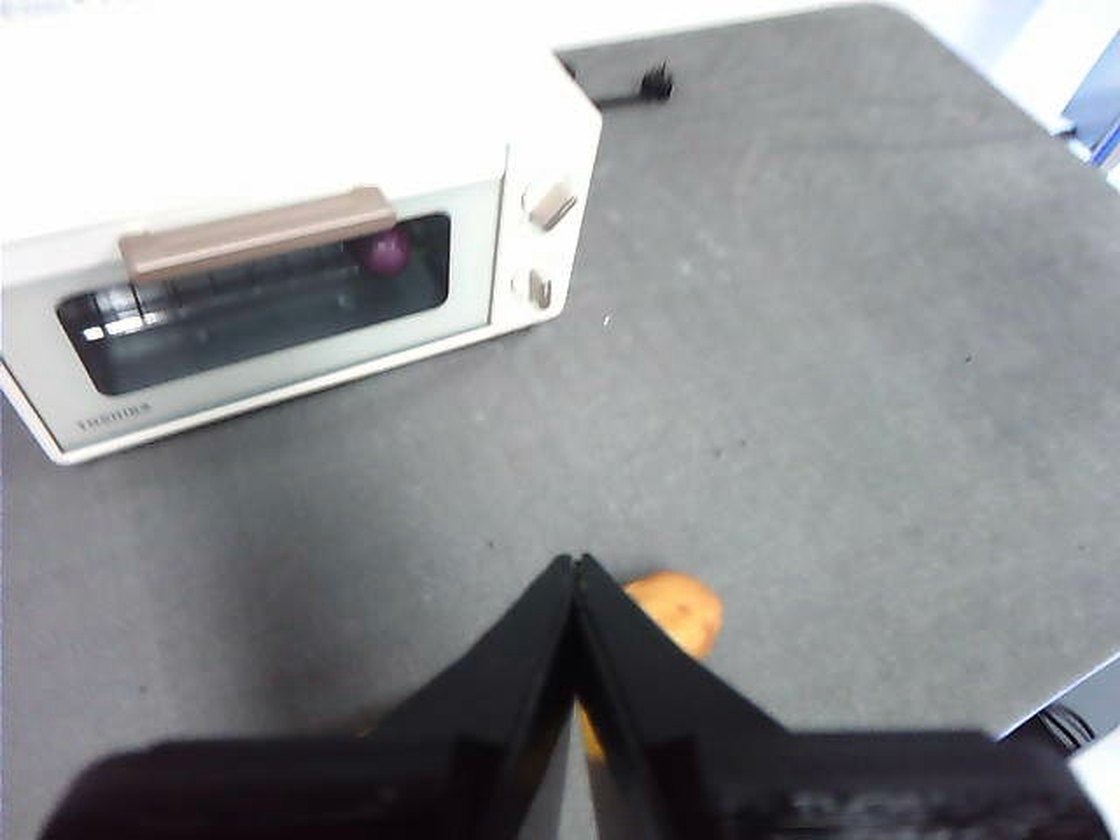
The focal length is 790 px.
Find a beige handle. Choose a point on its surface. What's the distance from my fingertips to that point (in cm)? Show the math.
Where the fingertips would meet: pixel (579, 612), depth ≈ 12.3 cm
Beige handle: pixel (165, 254), depth ≈ 39.5 cm
Forward = object depth − fingertip depth = 39.5 − 12.3 = 27.2 cm
Right of the fingertips ≈ -20.3 cm
Down from the fingertips ≈ -11.2 cm
Straight-line distance = √(forward² + right² + down²) = √(27.2² + (-20.3)² + (-11.2)²) = 35.7 cm
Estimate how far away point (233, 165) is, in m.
0.418
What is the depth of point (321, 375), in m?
0.566
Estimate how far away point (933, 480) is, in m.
0.627
